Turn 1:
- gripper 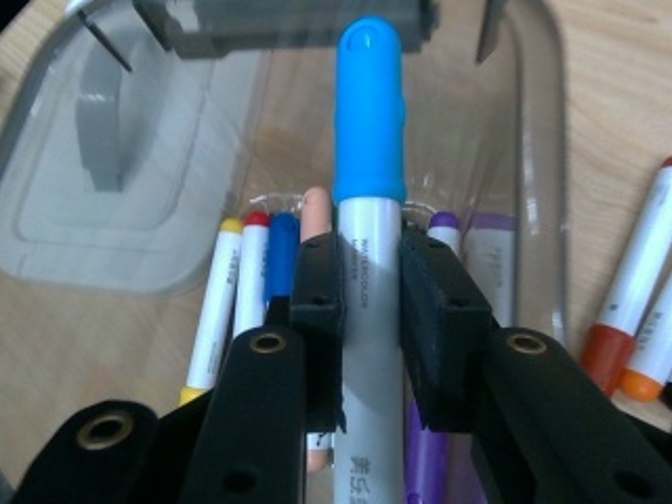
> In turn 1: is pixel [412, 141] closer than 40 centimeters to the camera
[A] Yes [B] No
A
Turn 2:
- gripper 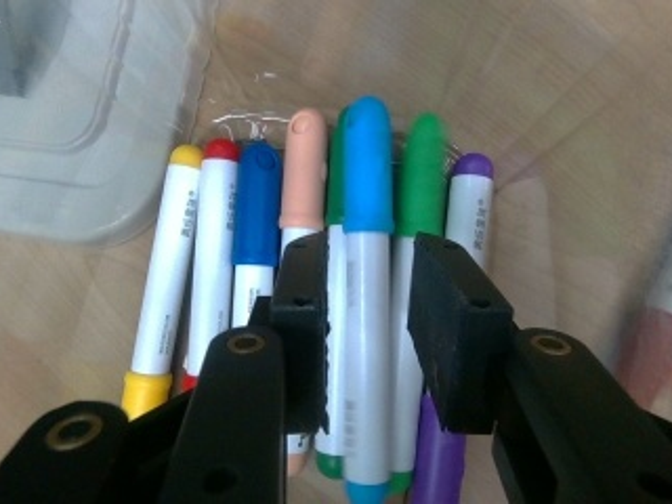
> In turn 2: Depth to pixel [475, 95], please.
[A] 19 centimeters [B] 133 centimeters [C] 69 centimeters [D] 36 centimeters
A
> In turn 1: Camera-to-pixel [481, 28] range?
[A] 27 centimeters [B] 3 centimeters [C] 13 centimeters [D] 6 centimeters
C
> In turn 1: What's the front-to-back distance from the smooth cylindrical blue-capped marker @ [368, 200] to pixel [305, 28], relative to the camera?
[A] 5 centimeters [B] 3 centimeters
A
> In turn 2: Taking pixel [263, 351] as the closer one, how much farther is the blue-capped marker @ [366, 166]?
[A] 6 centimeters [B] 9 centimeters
B
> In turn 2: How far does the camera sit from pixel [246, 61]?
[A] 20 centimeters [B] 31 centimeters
A
